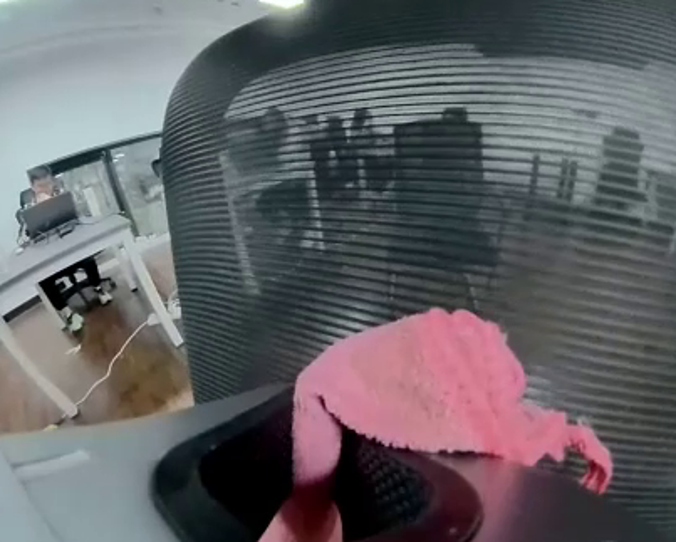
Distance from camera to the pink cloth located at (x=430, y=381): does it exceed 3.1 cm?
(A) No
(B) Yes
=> (B) Yes
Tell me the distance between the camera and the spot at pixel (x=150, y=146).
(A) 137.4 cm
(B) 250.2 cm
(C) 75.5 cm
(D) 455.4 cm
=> (B) 250.2 cm
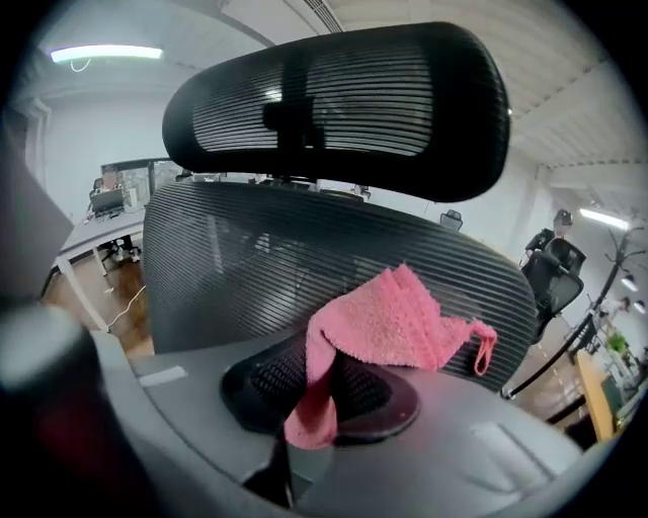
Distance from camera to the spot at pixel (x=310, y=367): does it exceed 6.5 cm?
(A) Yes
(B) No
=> (A) Yes
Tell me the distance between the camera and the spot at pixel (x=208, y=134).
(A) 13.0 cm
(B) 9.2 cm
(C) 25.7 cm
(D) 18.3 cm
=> (A) 13.0 cm
